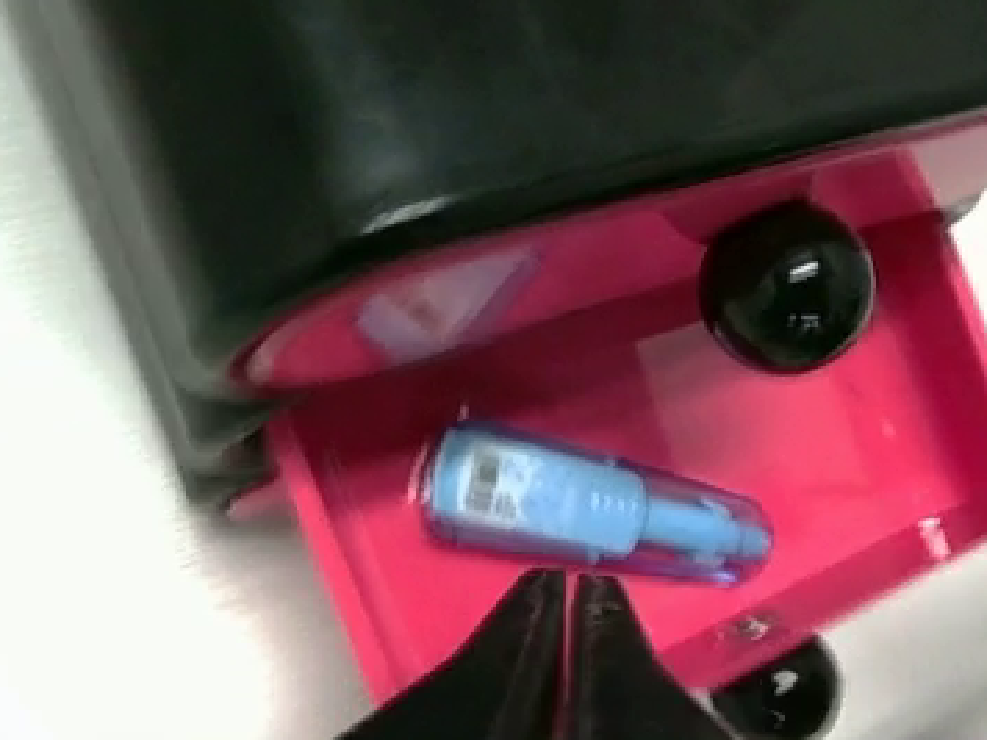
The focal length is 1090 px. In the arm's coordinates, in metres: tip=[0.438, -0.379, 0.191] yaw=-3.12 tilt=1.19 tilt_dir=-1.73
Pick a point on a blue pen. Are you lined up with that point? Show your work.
Blue pen: pixel (508, 491)
Where the gripper would land if lowered vertically: (354, 683)
Gap right in the picture ≈ 0.016 m
Gap up in the picture ≈ 0.035 m
Picture right, in the arm's axes = (cos(yaw), sin(yaw)) = (cos(-3.12), sin(-3.12)) = (-1.000, -0.022)
Picture up, in the arm's axes = (-sin(yaw), cos(yaw)) = (0.022, -1.000)
Move = gap right × picture right + gap up × picture up = 0.016 × (-1.000, -0.022) + 0.035 × (0.022, -1.000) = (-0.015, -0.035) m
Goal = tip + move = (0.438, -0.379) + (-0.015, -0.035) = (0.423, -0.414) m
Length of the move = √((-0.015)² + (-0.035)²) = 0.038 m
Lined up (within 0.02 m)? 0.038 ≥ 0.02, so no
